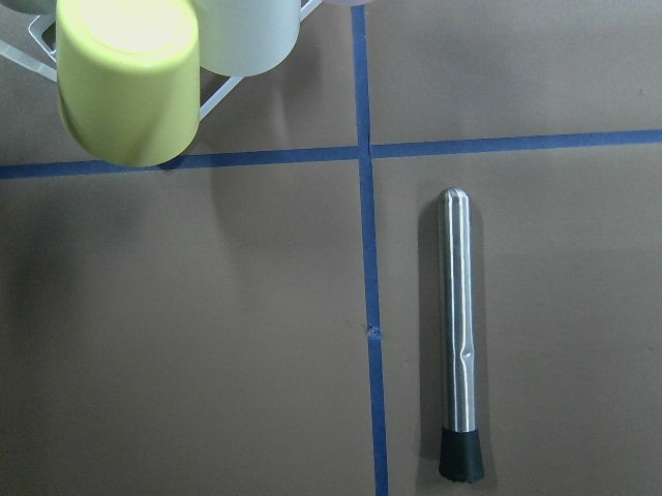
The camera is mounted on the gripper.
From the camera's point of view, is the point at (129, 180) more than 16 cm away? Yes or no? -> yes
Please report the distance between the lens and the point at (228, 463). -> approximately 36.2 cm
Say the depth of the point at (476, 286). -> approximately 35.6 cm
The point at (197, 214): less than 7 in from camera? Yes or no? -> no
